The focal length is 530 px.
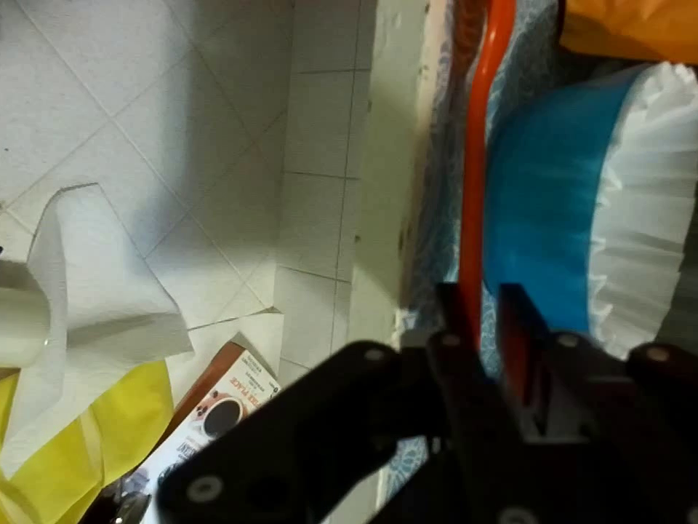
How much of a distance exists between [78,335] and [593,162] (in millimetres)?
420

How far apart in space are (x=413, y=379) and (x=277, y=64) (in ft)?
1.75

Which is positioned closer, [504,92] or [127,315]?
[504,92]

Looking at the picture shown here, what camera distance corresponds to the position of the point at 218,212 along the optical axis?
22.03 inches

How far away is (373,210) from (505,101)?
0.08 meters

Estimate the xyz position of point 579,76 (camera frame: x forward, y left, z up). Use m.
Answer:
(0.269, -0.119, 0.096)

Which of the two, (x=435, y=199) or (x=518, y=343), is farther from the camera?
(x=435, y=199)

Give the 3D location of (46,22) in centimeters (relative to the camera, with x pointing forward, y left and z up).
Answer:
(41.1, 22.2, 17.7)

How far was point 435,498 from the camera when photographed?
8.2 centimetres

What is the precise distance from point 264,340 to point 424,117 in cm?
49.6

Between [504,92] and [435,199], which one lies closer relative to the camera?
[435,199]

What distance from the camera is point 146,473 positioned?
532 millimetres

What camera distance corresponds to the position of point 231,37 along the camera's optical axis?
21.13 inches

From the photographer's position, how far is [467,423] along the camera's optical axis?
3.54 inches

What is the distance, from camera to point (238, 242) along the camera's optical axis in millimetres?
587

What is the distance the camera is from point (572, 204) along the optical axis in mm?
170

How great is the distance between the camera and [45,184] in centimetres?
42.8

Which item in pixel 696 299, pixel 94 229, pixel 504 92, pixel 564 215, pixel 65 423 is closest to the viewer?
pixel 564 215

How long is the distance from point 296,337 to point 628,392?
545 millimetres

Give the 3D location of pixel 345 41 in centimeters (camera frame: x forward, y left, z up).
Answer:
(55.0, 0.3, 22.6)

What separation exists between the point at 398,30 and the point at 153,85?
1.235 ft

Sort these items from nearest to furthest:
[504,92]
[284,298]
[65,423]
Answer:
[504,92]
[65,423]
[284,298]

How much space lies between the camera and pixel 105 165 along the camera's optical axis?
46.3cm
